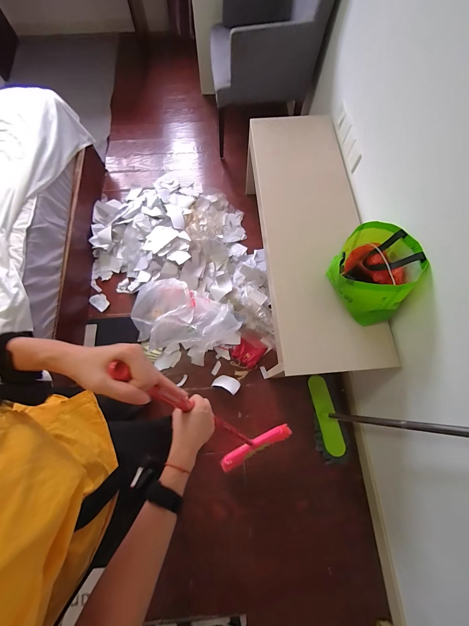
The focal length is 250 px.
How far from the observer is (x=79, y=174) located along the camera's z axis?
4.912 ft

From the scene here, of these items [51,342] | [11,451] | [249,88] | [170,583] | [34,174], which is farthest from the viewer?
[249,88]

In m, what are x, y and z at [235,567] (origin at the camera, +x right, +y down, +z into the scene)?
(0.006, 1.013, 0.990)

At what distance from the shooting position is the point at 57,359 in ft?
0.99

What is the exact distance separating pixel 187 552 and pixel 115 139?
2616 mm

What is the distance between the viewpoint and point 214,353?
134.5 cm

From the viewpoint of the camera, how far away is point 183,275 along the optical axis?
1447 millimetres

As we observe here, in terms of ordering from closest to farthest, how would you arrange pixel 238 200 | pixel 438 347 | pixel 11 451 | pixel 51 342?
pixel 11 451, pixel 51 342, pixel 438 347, pixel 238 200

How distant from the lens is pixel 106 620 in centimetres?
26.8

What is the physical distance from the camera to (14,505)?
0.649 feet

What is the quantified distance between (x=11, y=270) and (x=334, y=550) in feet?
5.82

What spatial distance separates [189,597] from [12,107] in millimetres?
2444

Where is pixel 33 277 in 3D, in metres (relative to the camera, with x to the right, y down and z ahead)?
(-0.877, -0.157, 1.088)

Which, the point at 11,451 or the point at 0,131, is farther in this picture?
the point at 0,131

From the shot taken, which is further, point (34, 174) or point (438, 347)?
point (34, 174)

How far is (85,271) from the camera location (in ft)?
4.87

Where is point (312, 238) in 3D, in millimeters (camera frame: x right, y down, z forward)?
(452, -428, 1433)

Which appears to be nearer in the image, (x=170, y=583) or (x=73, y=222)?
(x=170, y=583)

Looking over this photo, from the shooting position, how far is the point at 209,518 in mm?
1169

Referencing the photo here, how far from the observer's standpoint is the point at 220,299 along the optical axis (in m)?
1.35

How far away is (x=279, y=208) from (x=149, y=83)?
177.2cm

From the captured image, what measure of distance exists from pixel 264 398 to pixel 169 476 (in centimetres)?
93.9

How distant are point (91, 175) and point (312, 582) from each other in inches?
95.18
